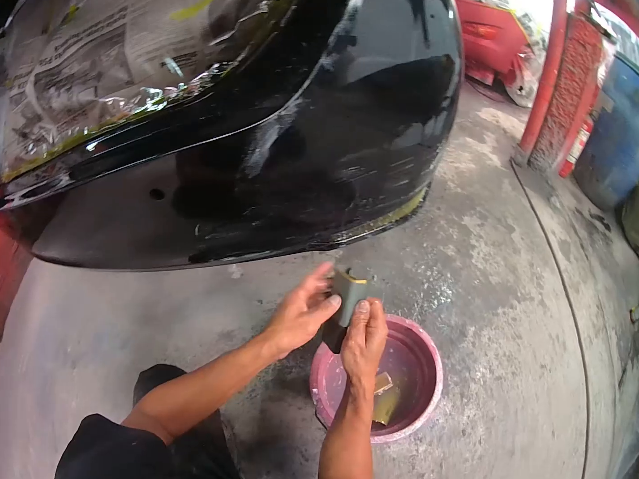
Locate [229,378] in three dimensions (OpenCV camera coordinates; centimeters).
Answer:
(-10.9, 17.6, 30.1)

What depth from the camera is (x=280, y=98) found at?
0.921 feet

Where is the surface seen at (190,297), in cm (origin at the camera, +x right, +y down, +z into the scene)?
(-43.2, 19.4, 83.9)

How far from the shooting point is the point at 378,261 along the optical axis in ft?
3.027

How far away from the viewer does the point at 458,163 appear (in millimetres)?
1243

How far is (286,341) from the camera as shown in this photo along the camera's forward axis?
32.2 centimetres

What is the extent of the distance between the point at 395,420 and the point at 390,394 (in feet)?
0.212

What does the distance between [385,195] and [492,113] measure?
1978mm

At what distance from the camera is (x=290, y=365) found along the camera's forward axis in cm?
72.6

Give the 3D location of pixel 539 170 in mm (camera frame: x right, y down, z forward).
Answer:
(1251, -397, 1138)

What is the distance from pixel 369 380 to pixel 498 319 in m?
0.674

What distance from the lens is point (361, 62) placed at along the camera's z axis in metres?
0.251

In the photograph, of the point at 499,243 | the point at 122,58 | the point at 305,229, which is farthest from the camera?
the point at 499,243

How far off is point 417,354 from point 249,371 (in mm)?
413

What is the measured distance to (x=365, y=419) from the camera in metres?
0.336

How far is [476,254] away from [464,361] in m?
0.421

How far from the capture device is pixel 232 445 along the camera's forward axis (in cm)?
57.7

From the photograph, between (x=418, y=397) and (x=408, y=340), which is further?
(x=408, y=340)

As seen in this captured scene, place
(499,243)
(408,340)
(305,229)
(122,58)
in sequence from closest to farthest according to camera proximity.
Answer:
(122,58) → (305,229) → (408,340) → (499,243)

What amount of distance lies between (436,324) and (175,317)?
84.6cm

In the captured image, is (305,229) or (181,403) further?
(305,229)

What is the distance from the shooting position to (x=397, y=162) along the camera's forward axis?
14.95 inches

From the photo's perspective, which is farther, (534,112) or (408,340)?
(534,112)
